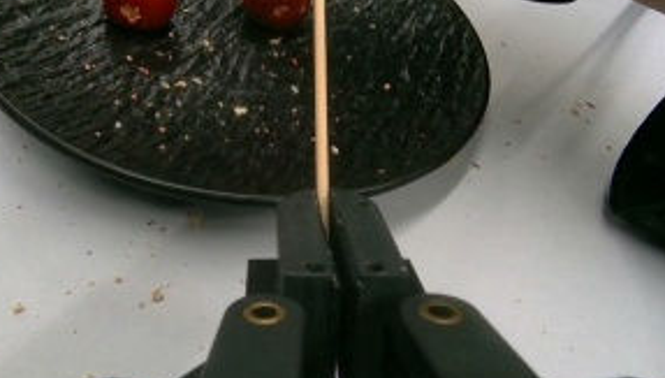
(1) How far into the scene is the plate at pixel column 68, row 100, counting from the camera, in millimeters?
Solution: Close to 156 millimeters.
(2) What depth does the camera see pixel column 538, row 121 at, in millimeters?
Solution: 245 millimeters.
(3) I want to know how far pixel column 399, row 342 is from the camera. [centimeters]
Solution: 7.1 centimeters from the camera.
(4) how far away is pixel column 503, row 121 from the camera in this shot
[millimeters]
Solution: Estimated at 238 millimeters.
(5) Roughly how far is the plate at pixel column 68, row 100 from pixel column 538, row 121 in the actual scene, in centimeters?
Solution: I'd say 20.1 centimeters.
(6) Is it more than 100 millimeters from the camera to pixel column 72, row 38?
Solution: yes
